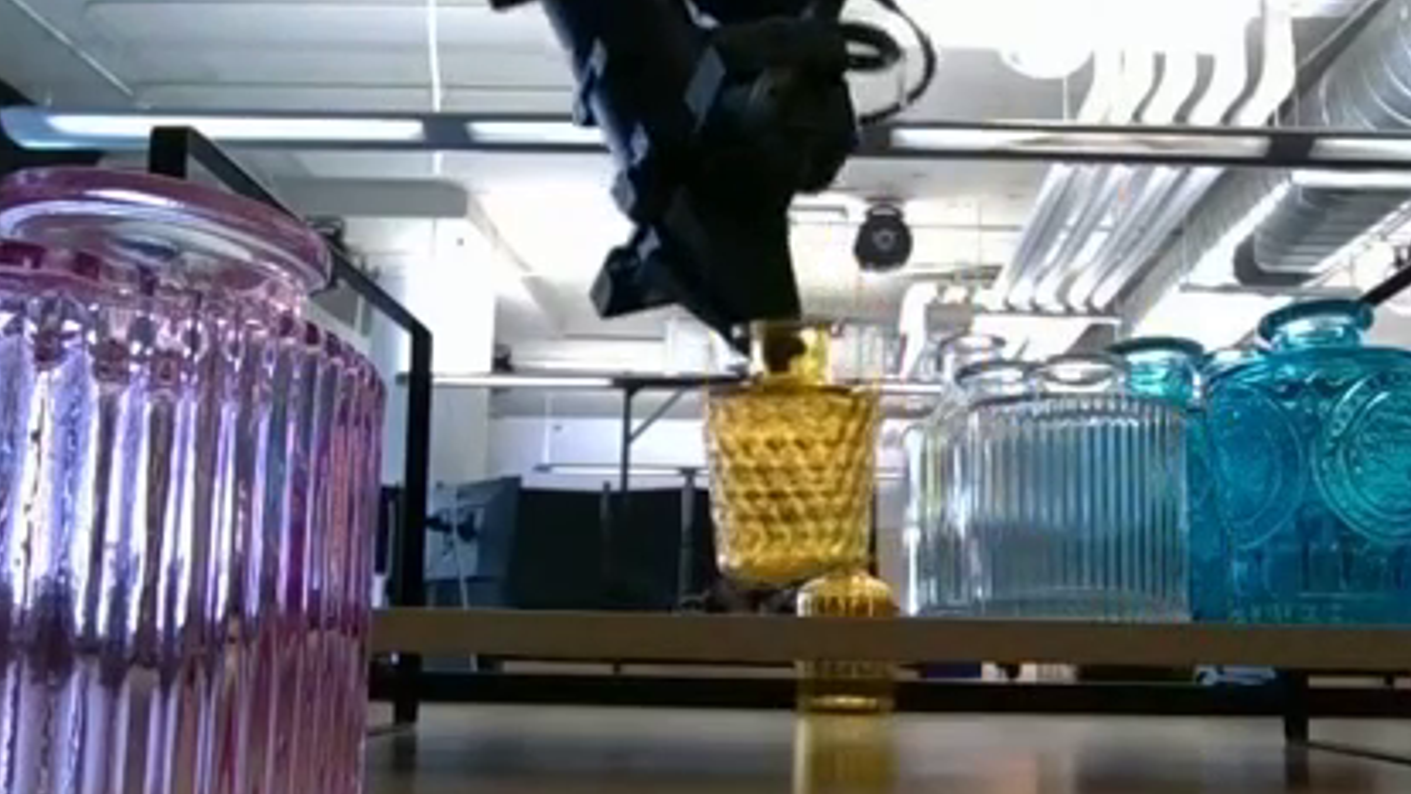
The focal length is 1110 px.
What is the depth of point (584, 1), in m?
0.457
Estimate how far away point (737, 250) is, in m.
0.448
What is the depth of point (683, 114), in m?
0.406
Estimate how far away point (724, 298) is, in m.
0.468
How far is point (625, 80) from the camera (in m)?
0.452
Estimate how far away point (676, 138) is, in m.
0.445
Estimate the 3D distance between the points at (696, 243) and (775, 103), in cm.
7.9
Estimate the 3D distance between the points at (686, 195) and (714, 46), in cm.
6.2
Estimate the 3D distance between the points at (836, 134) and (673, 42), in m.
0.081
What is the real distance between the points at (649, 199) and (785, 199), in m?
0.067
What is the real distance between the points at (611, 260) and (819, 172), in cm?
10.5
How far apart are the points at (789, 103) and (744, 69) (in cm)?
9.7
